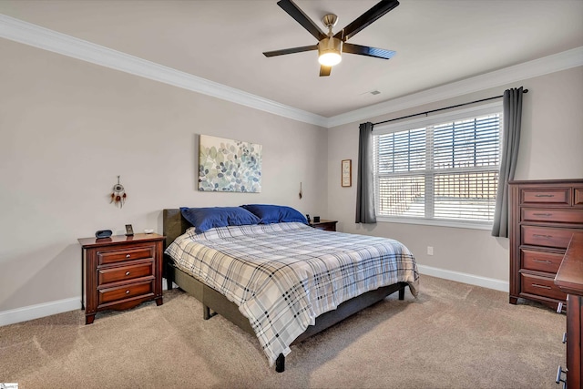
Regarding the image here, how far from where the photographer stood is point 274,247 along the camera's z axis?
2.67 m

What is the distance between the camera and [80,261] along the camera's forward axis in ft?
9.21

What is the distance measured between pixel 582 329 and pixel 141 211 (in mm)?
3559

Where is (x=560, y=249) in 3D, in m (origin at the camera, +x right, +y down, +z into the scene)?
(2.59, 0.53, 2.61)

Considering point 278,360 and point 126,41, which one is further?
point 126,41

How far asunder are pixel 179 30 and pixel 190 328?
2.69 meters

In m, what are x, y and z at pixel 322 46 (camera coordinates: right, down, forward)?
(0.25, -1.22, 2.23)

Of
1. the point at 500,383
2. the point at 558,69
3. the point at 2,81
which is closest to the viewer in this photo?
the point at 500,383

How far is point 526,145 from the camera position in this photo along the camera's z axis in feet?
10.4

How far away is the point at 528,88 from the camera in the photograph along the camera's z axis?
316cm

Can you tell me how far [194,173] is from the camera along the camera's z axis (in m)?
3.62

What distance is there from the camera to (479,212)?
3566mm

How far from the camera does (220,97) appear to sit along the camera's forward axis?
12.7ft

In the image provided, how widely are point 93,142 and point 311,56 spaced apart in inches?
98.7

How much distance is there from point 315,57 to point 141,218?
271cm

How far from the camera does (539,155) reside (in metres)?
3.08

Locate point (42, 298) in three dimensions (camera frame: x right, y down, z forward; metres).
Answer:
(-2.39, 1.00, 2.60)

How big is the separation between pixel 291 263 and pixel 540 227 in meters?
2.60

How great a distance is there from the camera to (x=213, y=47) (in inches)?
110

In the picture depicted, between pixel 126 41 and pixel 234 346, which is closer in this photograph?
pixel 234 346

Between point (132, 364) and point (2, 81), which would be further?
point (2, 81)

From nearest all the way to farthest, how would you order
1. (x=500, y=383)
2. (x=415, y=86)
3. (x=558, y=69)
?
1. (x=500, y=383)
2. (x=558, y=69)
3. (x=415, y=86)

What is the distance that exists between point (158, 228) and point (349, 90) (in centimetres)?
318
